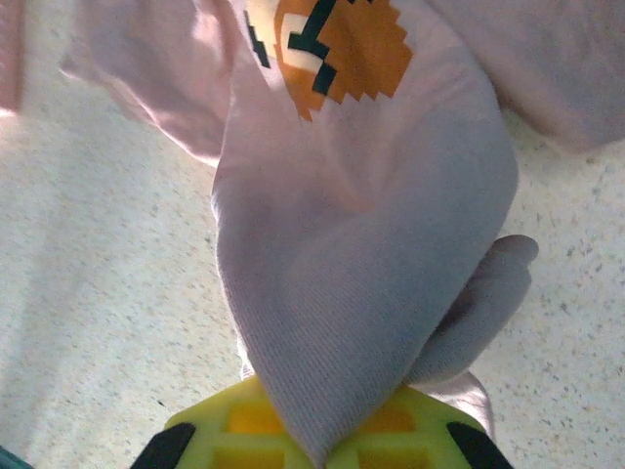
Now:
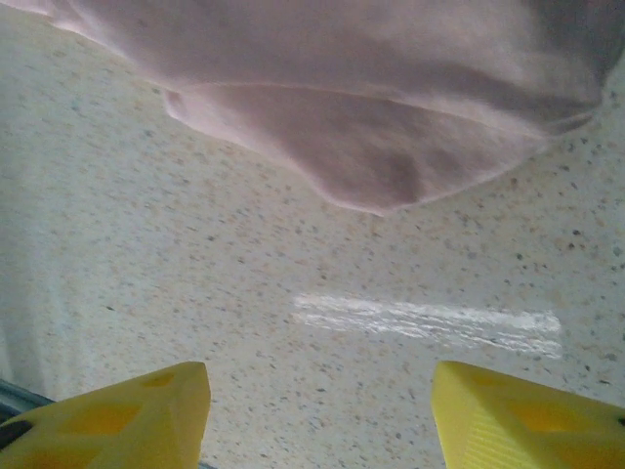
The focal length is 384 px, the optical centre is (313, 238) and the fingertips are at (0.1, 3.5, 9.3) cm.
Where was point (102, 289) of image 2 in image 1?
[159, 384]
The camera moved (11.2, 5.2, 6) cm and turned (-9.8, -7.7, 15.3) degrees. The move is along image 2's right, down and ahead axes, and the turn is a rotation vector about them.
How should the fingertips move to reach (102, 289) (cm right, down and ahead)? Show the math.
Same point in image 1: (159, 384)
Lens distortion: small
Corrected for the turn = (159, 384) rotated by (9.8, 7.7, -15.3) degrees = (253, 335)
Shift in x = 253 − 102 = 151 px
Pixels from centre = 253 − 313 = -60 px
Depth = (focal length × move right − pixels from centre × move ahead) / shift = (384 × 11.2 − (-60) × 6) / 151 = (4300.8 − (-360)) / 151 = 4660.8 / 151 = 30.9 cm
Right of the camera ≈ -17.3 cm
Down from the camera ≈ 4.2 cm
Offset = (right, down, depth) − fingertips = (-17.3, 4.2, 30.9) − (0.1, 3.5, 9.3) = (-17.4, 0.7, 21.6) cm
Between the fingers? no
